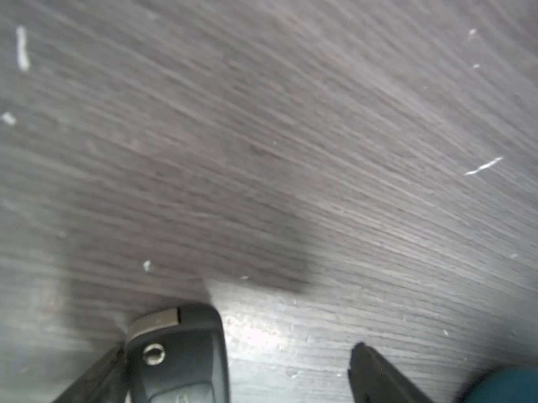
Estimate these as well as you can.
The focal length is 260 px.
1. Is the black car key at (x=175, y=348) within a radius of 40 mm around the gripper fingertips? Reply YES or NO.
YES.
